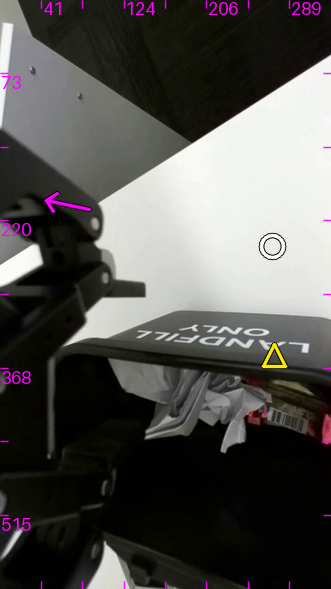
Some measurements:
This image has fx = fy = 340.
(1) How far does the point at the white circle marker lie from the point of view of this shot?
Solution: Approx. 295 mm
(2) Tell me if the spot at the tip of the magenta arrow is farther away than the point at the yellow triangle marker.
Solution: No
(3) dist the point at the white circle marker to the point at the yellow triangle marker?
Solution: Approx. 163 mm
